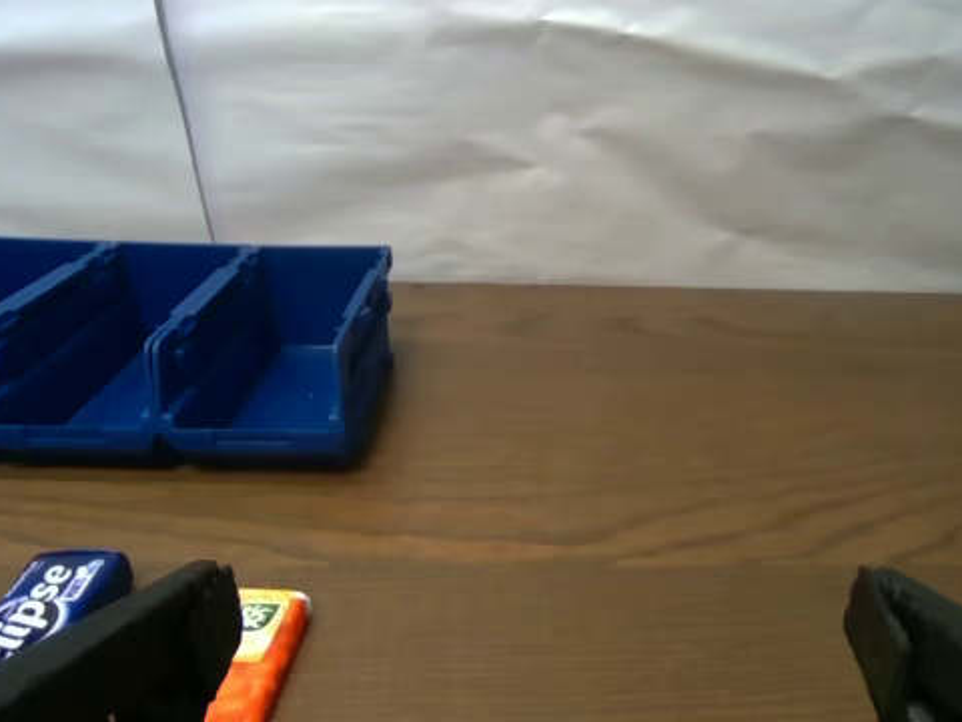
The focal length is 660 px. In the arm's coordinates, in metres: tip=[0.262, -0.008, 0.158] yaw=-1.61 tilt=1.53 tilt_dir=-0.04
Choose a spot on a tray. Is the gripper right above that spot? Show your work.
Tray: at (175, 351)
Spot straight below the gripper: below the picture
Error right in the picture ≈ -0.204 m
Error up in the picture ≈ 0.231 m
Picture right, in the arm's axes = (cos(yaw), sin(yaw)) = (cos(-1.61), sin(-1.61)) = (-0.039, -0.999)
Picture up, in the arm's axes = (-sin(yaw), cos(yaw)) = (0.999, -0.039)
Move = error right × picture right + error up × picture up = -0.204 × (-0.039, -0.999) + 0.231 × (0.999, -0.039) = (0.239, 0.195) m
New position = tip + move = (0.262, -0.008) + (0.239, 0.195) = (0.501, 0.187) m
Length of the move = √(0.239² + 0.195²) = 0.308 m
Lined up (within 0.02 m)? 0.308 ≥ 0.02, so no
